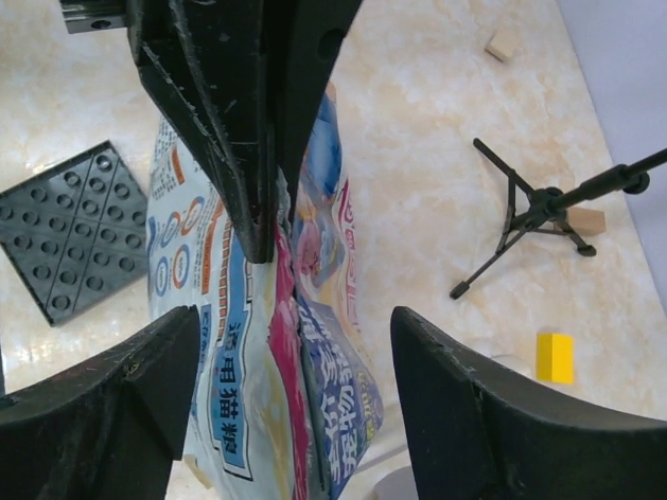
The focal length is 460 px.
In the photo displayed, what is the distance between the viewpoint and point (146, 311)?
0.410 metres

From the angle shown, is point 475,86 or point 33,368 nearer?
point 33,368

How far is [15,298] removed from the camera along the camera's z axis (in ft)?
1.254

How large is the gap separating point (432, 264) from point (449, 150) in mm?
138

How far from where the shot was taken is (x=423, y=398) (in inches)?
4.45

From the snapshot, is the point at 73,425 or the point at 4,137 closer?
the point at 73,425

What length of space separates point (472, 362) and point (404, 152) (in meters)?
0.446

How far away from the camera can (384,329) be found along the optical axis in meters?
0.469

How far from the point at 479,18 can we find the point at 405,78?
0.490ft

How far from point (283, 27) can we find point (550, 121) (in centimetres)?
57.3

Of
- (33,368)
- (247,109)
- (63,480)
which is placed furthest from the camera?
(33,368)

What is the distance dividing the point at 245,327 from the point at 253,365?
1.9 cm

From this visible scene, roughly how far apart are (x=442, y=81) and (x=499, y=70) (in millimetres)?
86

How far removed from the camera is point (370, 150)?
1.677 feet

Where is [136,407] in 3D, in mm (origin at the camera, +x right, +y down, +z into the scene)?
(-42, 33, 94)

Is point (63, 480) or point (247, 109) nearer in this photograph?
point (63, 480)

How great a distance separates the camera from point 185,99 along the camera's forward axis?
0.415ft

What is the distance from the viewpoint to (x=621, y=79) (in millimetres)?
580

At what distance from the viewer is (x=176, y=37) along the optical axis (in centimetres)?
11.5

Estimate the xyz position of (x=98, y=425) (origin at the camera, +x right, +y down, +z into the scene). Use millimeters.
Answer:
(-41, 30, 76)

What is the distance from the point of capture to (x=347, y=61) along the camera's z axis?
1.734 ft

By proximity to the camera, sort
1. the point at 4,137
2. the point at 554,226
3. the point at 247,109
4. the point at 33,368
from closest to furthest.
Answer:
the point at 247,109, the point at 33,368, the point at 4,137, the point at 554,226

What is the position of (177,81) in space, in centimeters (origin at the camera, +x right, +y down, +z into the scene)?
(-4.2, -4.6, 12.2)
